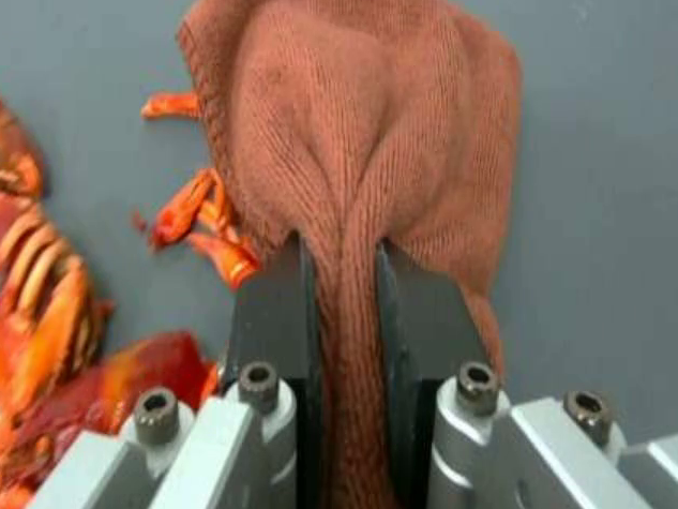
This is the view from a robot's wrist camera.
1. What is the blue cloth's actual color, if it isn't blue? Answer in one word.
Brown
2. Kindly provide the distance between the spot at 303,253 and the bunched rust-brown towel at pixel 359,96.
approx. 4.0 cm
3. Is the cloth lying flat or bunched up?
The cloth is bunched up, with folds pinched together.
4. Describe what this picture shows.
A gripper with black fingers pinches a rust-brown ribbed cloth over a gray surface, with shiny red and orange objects that look like pieces of cooked shellfish at the left.
